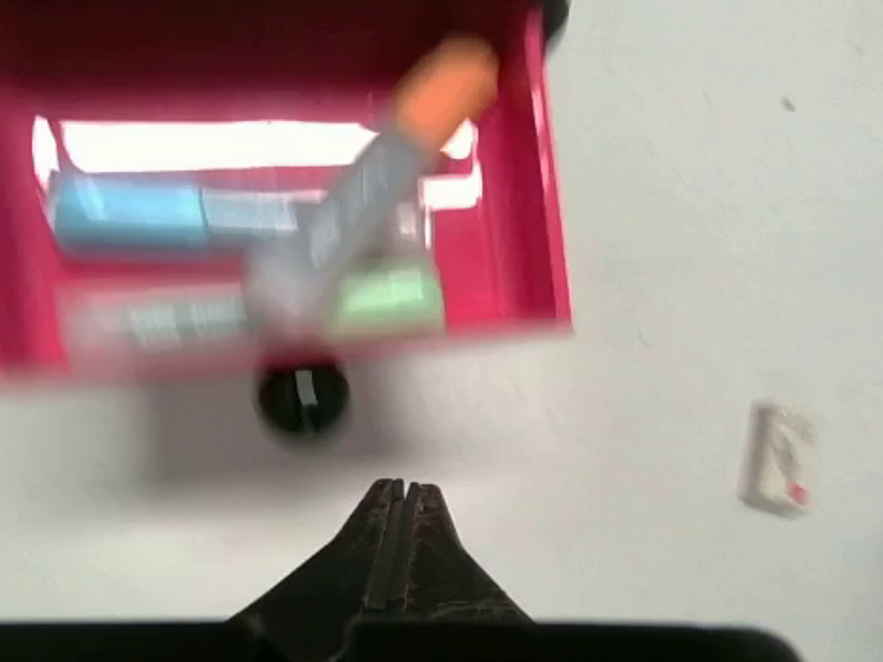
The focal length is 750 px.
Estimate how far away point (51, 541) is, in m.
0.33
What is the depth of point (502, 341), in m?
0.39
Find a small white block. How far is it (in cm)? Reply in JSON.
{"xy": [778, 475], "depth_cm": 39.2}
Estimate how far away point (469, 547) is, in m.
0.37
